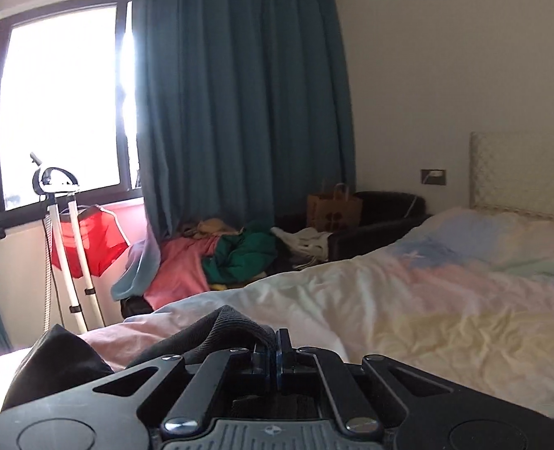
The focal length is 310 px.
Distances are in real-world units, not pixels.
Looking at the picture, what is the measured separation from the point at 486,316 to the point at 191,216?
1.484m

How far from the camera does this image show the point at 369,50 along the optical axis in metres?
1.868

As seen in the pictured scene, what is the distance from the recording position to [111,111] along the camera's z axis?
160.0cm

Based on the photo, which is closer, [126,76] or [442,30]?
[442,30]

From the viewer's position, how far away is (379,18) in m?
1.694

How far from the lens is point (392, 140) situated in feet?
5.972

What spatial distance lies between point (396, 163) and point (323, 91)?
29.05 inches

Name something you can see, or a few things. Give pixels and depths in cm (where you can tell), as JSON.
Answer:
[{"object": "paper bag", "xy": [334, 211], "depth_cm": 175.7}, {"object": "loose dark lobe", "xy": [55, 366]}]

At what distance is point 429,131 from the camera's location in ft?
5.039

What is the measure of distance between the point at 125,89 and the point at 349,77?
156.6cm

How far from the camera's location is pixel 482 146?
3.639 feet

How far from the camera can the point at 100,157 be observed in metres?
1.601

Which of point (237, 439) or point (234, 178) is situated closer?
point (237, 439)

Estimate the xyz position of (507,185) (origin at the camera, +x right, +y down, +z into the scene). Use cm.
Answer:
(95.0, -19.1, 101.6)

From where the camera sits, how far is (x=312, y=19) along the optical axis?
1.977 meters

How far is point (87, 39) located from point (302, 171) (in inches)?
67.40

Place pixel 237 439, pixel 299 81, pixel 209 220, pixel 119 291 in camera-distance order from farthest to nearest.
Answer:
pixel 299 81 → pixel 209 220 → pixel 119 291 → pixel 237 439

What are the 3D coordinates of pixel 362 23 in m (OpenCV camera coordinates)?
(0.622, -1.504, 1.871)
